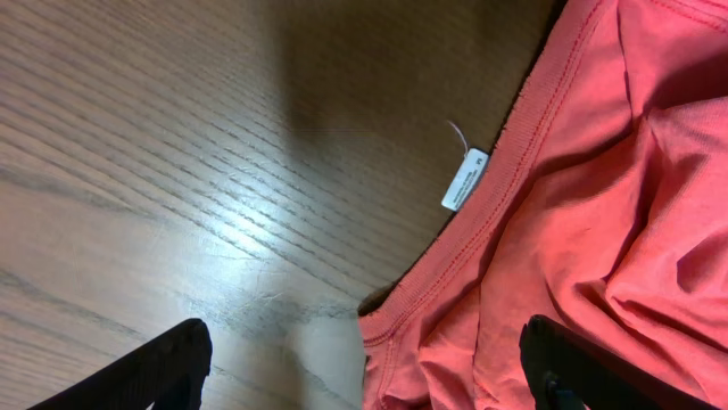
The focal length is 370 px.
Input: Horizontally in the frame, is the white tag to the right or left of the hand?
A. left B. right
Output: B
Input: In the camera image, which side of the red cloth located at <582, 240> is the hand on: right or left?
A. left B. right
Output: A
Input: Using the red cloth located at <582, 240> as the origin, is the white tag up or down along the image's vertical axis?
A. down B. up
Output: B
